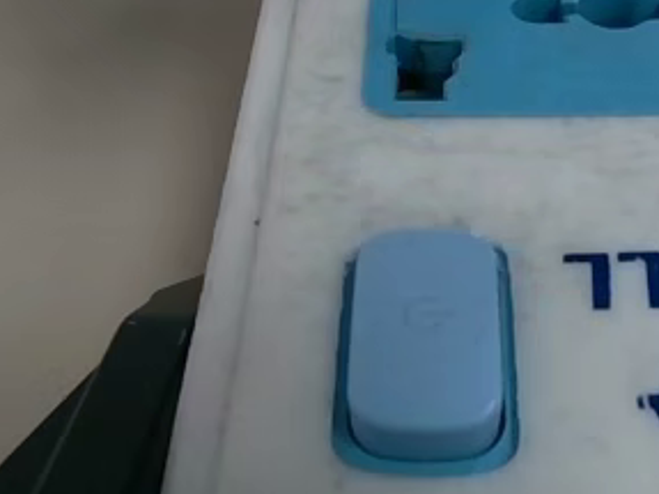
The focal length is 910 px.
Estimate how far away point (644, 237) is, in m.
0.071
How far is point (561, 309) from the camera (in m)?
0.067
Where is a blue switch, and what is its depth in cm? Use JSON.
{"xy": [425, 350], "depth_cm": 6.2}
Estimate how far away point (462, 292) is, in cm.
6.4
